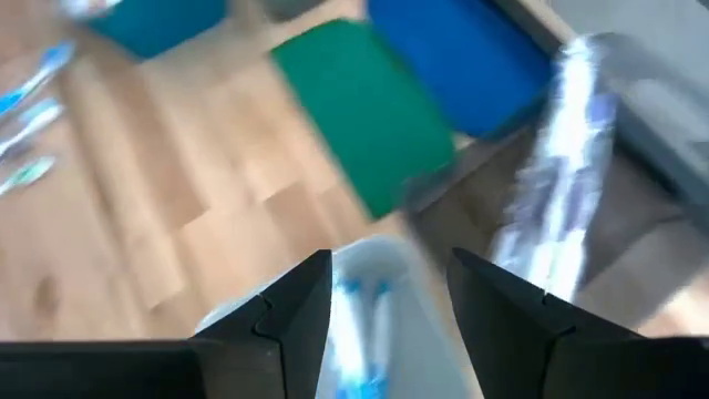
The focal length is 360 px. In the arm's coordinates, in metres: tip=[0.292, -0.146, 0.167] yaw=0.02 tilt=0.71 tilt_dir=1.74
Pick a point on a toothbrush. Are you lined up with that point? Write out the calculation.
Toothbrush: at (58, 55)
Where the gripper would land, going straight down: (403, 298)
Error right in the image ≈ -0.347 m
Error up in the image ≈ 0.244 m
Image right, in the arm's axes = (cos(yaw), sin(yaw)) = (cos(0.02), sin(0.02)) = (1.000, 0.020)
Image up, in the arm's axes = (-sin(yaw), cos(yaw)) = (-0.020, 1.000)
Move = error right × image right + error up × image up = -0.347 × (1.000, 0.020) + 0.244 × (-0.020, 1.000) = (-0.352, 0.237) m
Target = tip + move = (0.292, -0.146) + (-0.352, 0.237) = (-0.060, 0.091) m
Length of the move = √((-0.352)² + 0.237²) = 0.424 m
Lined up (within 0.02 m)? 0.424 ≥ 0.02, so no
